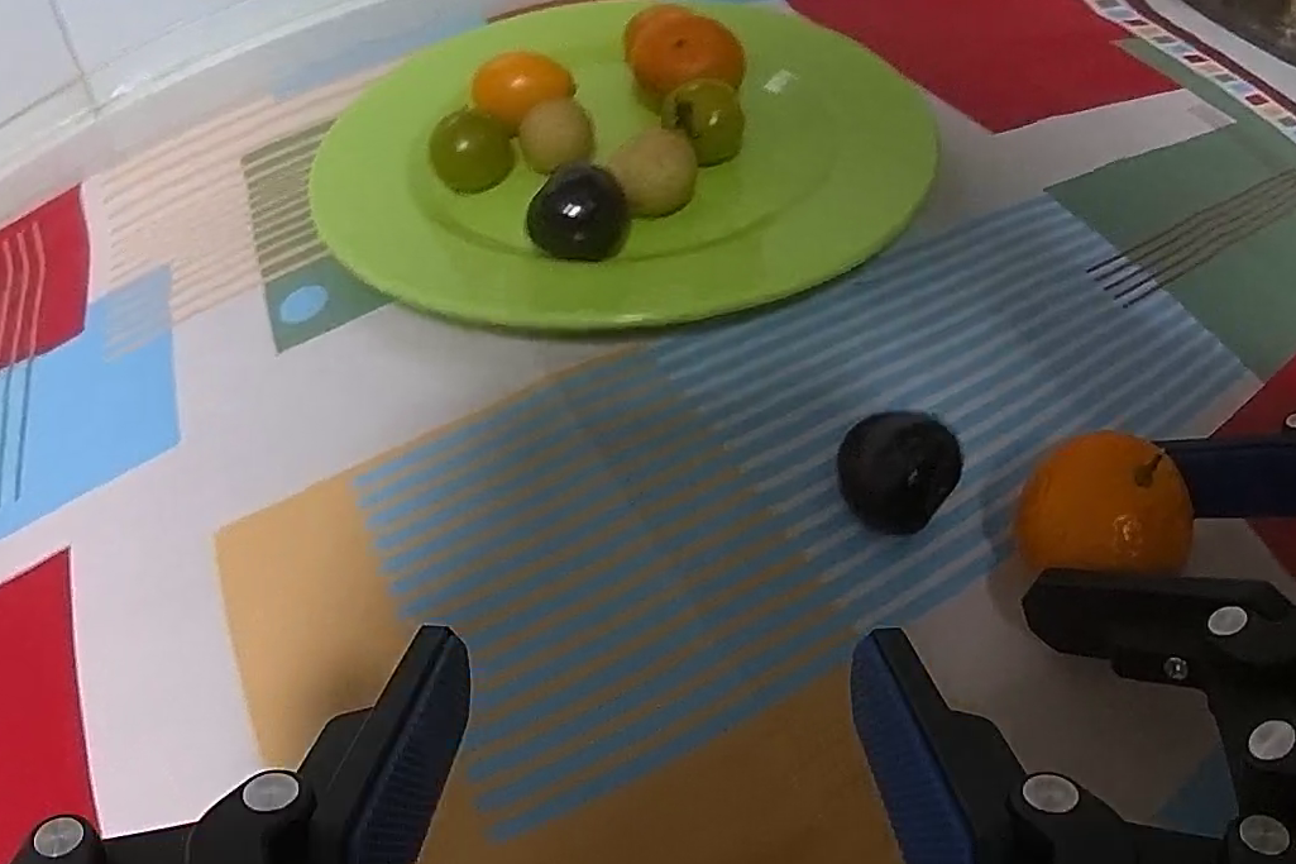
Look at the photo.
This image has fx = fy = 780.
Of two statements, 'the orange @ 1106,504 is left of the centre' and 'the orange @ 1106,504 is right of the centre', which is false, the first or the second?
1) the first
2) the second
1

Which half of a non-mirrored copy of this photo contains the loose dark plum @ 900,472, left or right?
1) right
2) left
1

